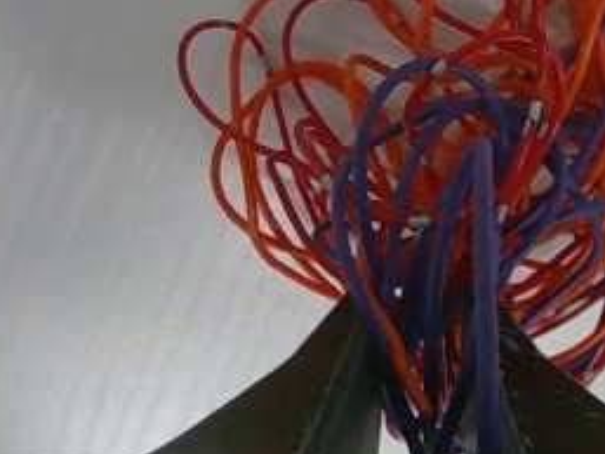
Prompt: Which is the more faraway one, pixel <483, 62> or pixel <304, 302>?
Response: Pixel <304, 302>.

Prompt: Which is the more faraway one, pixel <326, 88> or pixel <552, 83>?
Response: Pixel <326, 88>.

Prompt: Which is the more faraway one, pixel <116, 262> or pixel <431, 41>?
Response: Pixel <116, 262>.

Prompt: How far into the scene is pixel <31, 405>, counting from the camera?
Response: 21.8 cm.

